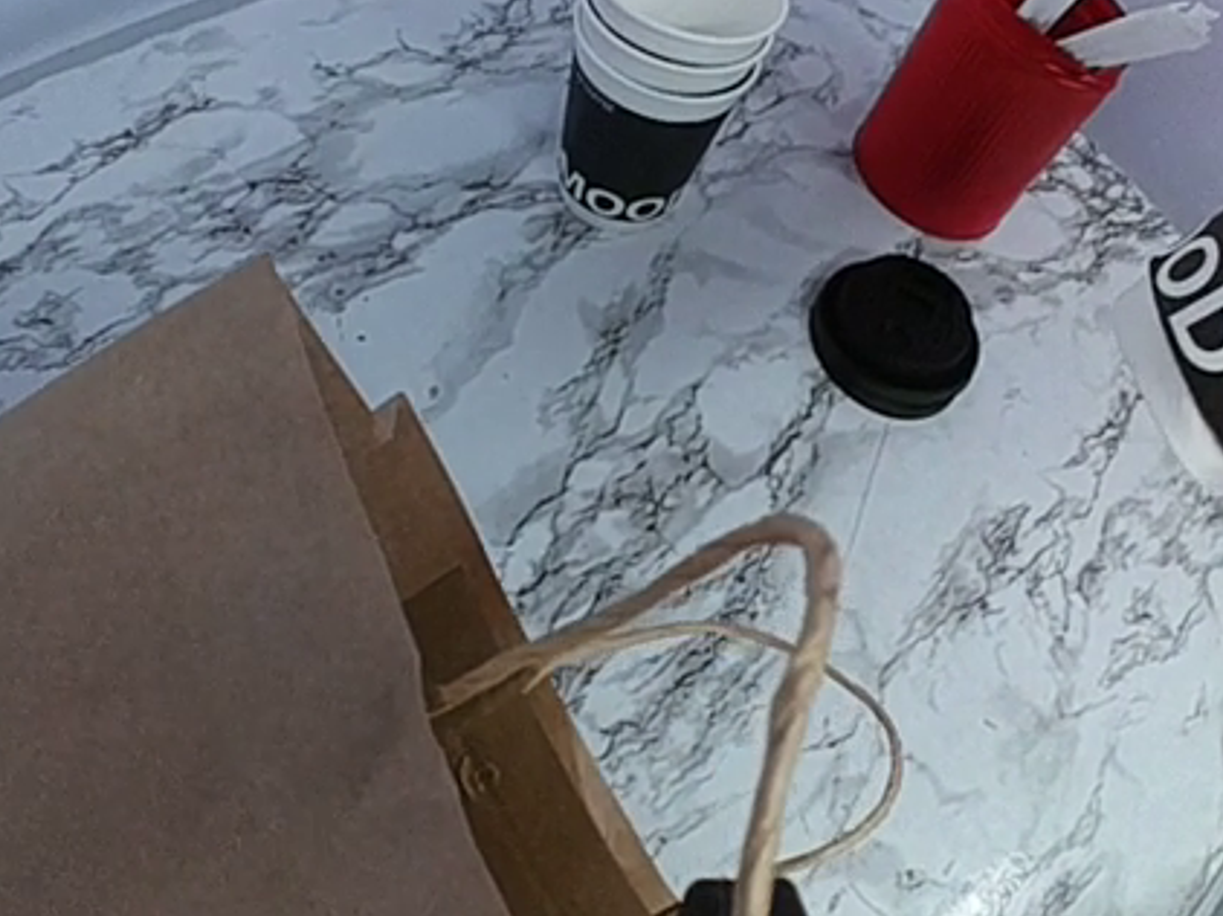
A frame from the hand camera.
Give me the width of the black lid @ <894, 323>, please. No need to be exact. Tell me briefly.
The black lid @ <894, 323>: about 0.09 m.
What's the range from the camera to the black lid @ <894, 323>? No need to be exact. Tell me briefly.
Depth: 0.48 m.
